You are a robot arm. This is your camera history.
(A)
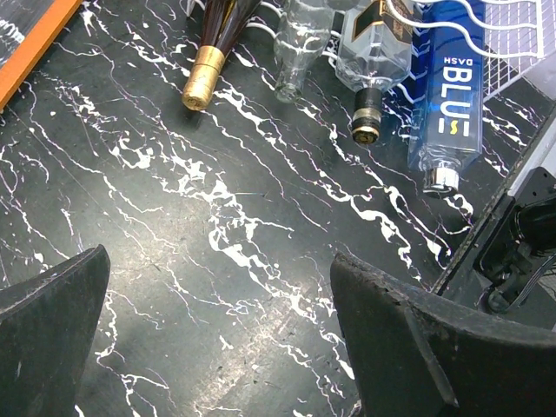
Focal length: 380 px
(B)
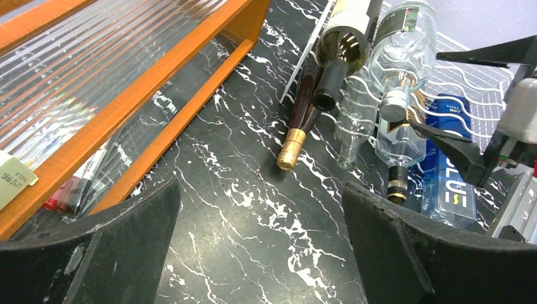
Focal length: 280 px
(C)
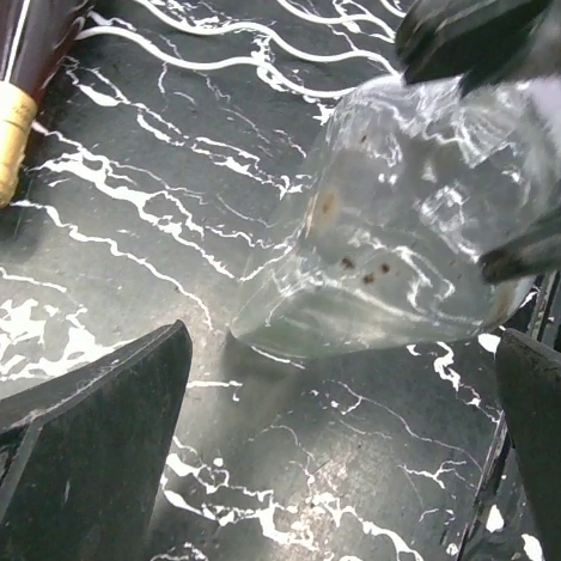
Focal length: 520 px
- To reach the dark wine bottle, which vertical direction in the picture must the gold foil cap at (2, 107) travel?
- up
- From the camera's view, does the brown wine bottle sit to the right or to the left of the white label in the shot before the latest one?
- right
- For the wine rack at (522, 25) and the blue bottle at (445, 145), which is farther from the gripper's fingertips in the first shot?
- the wine rack
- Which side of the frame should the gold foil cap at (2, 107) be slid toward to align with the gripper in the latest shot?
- right
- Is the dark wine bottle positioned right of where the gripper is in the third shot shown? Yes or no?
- no
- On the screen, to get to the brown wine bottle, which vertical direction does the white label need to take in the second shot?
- up
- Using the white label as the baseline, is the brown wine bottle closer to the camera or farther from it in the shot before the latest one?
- farther
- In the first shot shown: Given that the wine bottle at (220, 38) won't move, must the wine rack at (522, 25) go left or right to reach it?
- left
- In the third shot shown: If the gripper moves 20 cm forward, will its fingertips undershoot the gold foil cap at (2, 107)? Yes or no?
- no
